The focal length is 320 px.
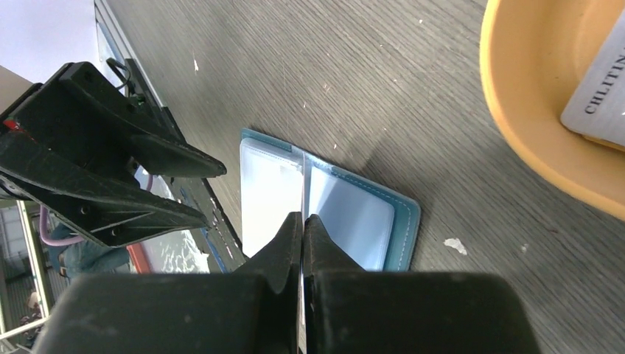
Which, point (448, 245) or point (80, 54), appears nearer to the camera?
point (448, 245)

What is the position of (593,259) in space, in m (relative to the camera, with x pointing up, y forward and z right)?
(-0.026, 0.104, 0.094)

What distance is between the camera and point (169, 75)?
1.219 feet

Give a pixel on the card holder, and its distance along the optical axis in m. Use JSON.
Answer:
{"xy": [354, 214], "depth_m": 0.176}

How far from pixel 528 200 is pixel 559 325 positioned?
4.8 cm

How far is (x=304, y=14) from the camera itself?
7.15 inches

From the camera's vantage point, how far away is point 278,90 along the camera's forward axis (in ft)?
0.71

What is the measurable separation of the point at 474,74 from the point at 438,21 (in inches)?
1.02

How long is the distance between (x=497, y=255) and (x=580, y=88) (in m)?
0.07

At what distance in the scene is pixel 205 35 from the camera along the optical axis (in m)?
0.28

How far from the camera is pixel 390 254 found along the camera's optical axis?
162 mm

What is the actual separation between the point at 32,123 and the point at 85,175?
4.5cm

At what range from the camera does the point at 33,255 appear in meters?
3.44

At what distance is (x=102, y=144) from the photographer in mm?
233

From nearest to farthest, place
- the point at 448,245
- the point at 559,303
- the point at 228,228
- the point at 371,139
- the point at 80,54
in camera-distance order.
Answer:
the point at 559,303, the point at 448,245, the point at 371,139, the point at 228,228, the point at 80,54

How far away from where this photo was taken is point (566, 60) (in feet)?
0.30

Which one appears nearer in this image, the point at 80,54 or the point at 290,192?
the point at 290,192

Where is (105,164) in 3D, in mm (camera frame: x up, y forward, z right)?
(12, 235, -151)
